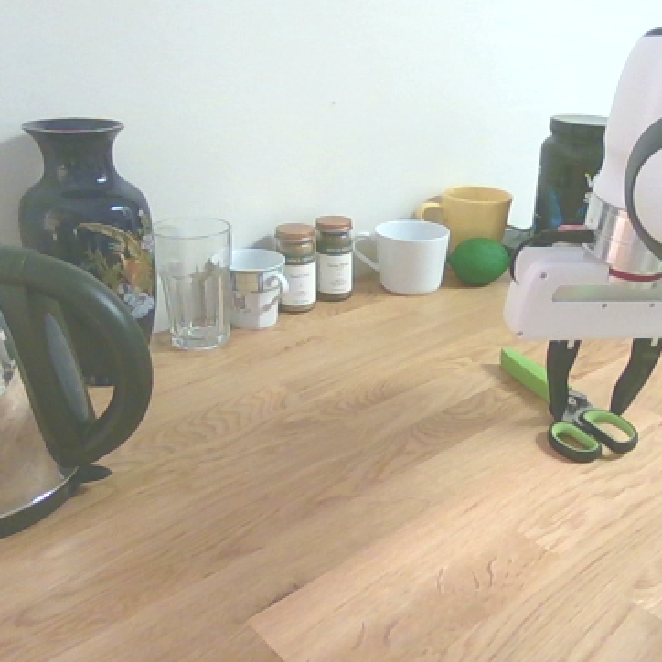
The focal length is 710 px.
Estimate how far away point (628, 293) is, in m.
0.605
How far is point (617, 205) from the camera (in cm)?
55.5
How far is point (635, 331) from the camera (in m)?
0.626
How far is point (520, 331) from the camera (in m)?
0.605
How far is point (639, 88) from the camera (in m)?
0.510
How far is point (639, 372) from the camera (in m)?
0.660
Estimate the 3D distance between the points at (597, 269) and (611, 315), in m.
0.050
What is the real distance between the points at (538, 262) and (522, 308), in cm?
4.2
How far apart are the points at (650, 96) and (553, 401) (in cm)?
28.3
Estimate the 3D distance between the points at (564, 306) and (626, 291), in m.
0.056
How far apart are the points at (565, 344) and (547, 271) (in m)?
0.083
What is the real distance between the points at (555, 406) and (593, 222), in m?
0.183
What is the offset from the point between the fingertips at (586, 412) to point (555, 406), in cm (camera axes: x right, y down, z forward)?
-3.5, -0.8, -2.5
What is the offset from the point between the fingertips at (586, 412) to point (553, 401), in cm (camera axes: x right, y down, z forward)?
-3.8, -1.3, -2.8
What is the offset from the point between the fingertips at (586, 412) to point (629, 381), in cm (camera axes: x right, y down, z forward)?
3.7, -3.2, -2.0
